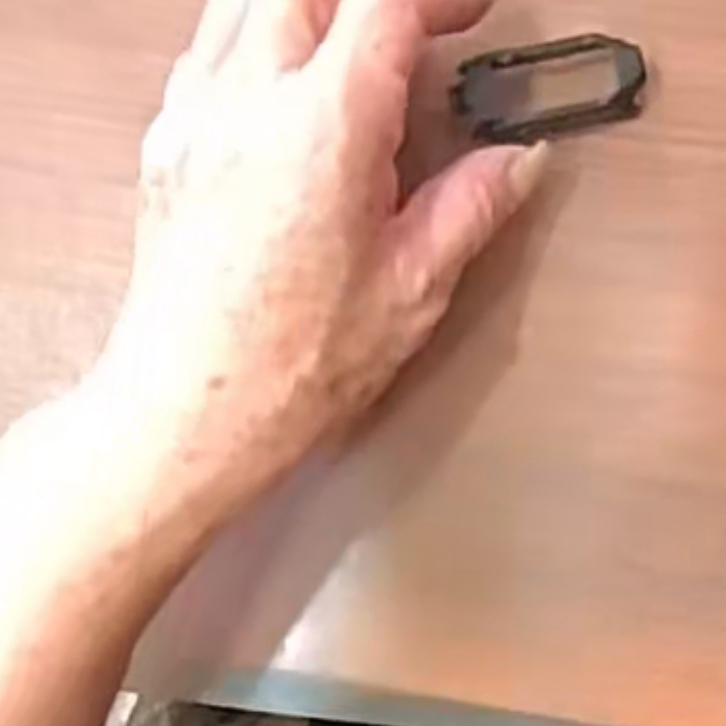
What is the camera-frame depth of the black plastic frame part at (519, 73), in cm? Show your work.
Edge pixels: (450, 106), (646, 70)
Real size parallel to the image plane ≈ 5.3 cm
Size in pixels = sqrt((646 - 450)^2 + (106 - 70)^2) = 199 px
Focal length ≈ 1320 px
Depth = focal length * real size / size in pixels = 1320 * 5.3 / 199 = 35.2 cm
